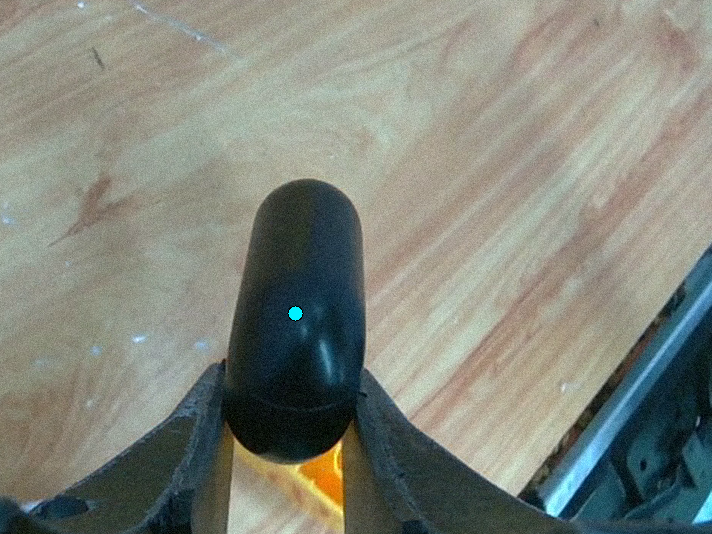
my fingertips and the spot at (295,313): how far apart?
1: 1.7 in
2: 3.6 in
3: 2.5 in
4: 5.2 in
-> 1: 1.7 in
